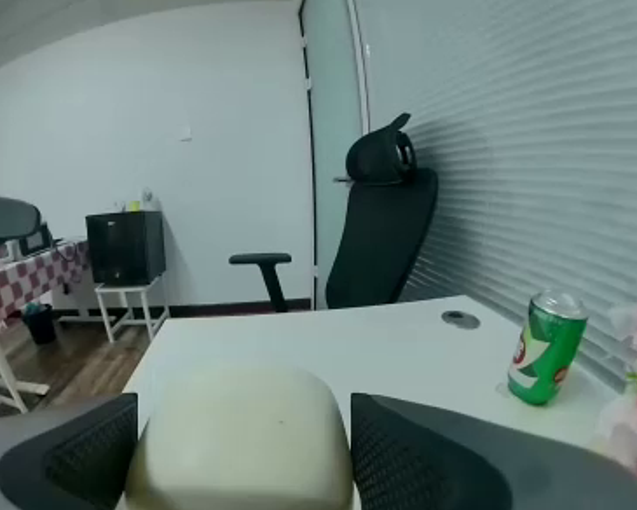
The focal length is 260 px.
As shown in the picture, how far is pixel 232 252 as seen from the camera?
6.230ft

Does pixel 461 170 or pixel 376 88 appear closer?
pixel 461 170

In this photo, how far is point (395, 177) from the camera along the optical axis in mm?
654

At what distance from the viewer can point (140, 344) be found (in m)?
1.48

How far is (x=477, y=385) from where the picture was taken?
28.9cm

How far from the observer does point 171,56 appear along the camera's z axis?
145.8cm

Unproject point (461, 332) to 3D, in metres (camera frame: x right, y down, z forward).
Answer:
(0.231, 0.118, 0.405)

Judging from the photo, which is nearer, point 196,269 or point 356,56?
point 356,56

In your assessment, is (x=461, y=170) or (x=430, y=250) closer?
(x=461, y=170)

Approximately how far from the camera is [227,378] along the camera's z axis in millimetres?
78

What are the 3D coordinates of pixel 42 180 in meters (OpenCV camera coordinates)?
(-2.141, -0.659, 1.344)

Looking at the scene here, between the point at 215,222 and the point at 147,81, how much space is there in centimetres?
118.8

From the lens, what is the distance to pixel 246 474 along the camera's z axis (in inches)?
2.03

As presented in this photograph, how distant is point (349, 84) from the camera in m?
1.10

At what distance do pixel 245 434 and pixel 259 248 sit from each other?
76.12 inches

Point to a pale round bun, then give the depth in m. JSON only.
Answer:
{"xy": [245, 447], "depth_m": 0.057}

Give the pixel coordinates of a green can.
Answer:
[543,348]

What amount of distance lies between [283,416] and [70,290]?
2.54 m

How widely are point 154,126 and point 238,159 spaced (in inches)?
26.30
